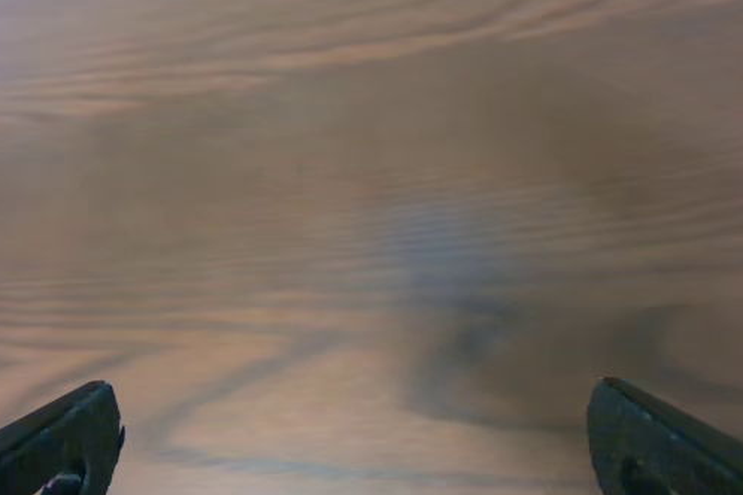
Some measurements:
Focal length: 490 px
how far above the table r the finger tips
I'd estimate 0.138m.
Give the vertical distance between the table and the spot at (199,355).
Its height is 0.000m.
